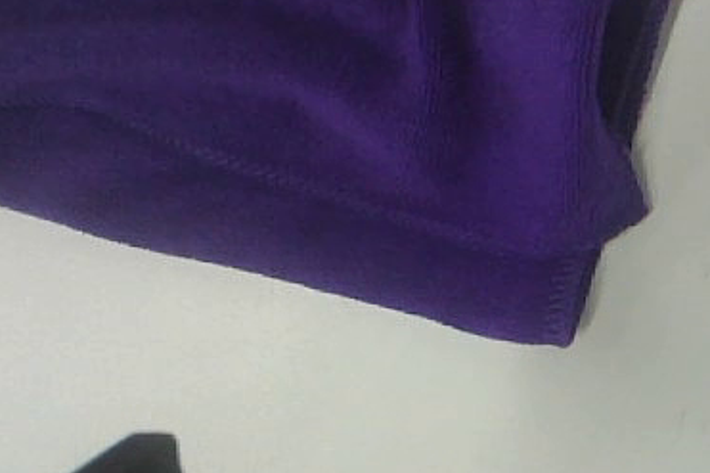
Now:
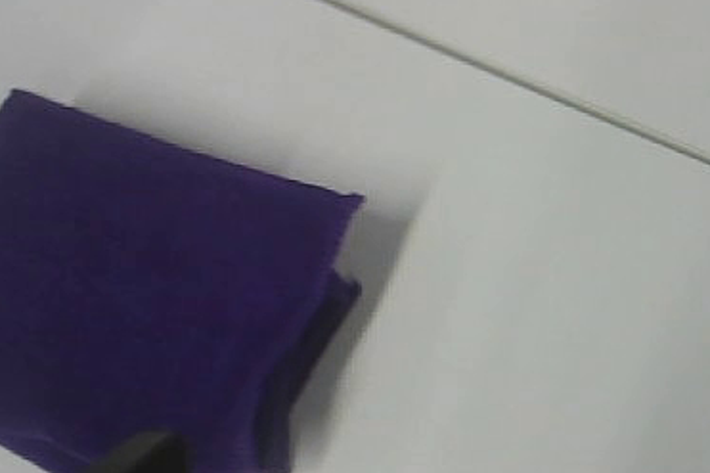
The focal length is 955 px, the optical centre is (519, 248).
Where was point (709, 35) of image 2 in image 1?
out of view
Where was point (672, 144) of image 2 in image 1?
out of view
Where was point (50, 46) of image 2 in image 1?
out of view
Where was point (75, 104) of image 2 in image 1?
out of view
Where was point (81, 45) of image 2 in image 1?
out of view
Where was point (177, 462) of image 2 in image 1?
on the gripper
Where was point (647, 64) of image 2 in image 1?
out of view
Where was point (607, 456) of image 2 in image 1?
out of view
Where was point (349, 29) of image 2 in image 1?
out of view
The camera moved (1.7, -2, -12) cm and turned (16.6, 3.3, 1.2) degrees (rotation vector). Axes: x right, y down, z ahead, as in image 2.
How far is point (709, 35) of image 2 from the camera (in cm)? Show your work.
Match in image 1: out of view, so can't triangulate
Estimated depth ≈ 39.3 cm
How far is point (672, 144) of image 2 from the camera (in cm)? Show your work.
Match in image 1: out of view, so can't triangulate
Estimated depth ≈ 38.5 cm
